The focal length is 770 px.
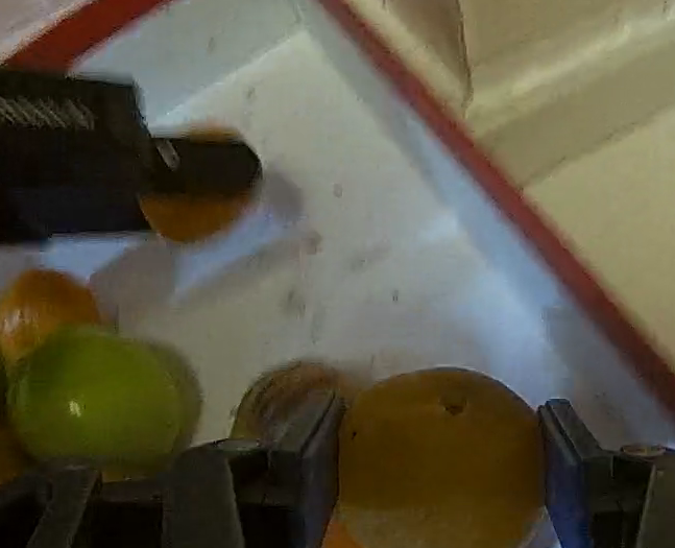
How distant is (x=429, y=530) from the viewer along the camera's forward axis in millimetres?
123

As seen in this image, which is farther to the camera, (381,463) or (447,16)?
(447,16)

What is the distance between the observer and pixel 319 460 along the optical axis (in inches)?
4.43

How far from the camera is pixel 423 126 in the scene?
0.747 ft

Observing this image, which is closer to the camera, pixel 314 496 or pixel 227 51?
pixel 314 496

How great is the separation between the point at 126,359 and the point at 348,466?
122 mm

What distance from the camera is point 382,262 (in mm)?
262

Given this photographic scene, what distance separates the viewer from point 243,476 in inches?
4.05

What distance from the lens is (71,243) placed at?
1.022 feet

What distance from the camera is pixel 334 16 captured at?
0.262 metres

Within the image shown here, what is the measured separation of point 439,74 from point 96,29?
141mm

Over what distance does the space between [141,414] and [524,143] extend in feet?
0.606

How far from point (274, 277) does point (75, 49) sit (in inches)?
5.00

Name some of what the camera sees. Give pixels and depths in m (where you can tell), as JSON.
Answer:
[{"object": "brown fruit", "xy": [280, 396]}, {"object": "box", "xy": [441, 124], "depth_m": 0.210}, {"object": "larger orange", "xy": [441, 469], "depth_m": 0.122}]

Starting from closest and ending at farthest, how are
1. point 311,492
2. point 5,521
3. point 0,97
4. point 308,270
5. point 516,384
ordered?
point 5,521 < point 311,492 < point 0,97 < point 516,384 < point 308,270

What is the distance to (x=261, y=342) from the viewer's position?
26.0 centimetres

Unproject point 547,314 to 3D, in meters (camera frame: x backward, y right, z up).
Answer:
(-0.215, 0.058, -0.012)

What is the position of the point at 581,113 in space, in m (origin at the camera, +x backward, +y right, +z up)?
(-0.313, 0.101, 0.067)
